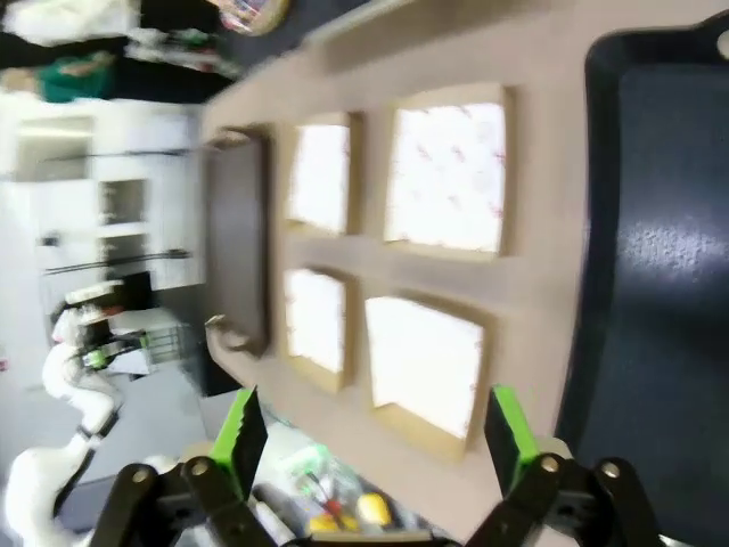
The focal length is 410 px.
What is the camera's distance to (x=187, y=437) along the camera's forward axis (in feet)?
13.689

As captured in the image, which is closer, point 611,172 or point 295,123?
point 611,172

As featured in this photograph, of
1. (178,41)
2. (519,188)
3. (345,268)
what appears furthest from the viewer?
(178,41)

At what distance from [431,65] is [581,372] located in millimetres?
308

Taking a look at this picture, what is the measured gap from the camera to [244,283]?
726mm

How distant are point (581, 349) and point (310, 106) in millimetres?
445

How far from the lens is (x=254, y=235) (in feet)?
2.198

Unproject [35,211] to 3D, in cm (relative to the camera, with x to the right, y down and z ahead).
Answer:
(-317.1, -70.0, 302.4)

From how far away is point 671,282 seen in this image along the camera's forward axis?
226 mm

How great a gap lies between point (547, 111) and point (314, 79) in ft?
1.105

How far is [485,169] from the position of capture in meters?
0.334

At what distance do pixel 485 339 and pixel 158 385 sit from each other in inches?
170.98

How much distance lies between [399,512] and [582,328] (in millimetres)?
603

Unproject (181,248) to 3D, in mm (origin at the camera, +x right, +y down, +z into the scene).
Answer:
(-1953, -373, 4079)

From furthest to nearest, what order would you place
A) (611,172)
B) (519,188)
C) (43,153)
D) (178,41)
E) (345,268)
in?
(43,153) → (178,41) → (345,268) → (519,188) → (611,172)

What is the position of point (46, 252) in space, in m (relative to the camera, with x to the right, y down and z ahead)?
(-3.096, -0.308, 3.146)

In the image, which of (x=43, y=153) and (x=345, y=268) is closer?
(x=345, y=268)

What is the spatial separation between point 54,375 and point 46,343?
3.633 m

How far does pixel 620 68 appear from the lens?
0.737ft

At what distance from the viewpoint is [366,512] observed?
2.403 ft

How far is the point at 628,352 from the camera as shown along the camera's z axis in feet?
0.835

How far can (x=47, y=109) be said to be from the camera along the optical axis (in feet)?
9.558

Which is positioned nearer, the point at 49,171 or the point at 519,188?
the point at 519,188
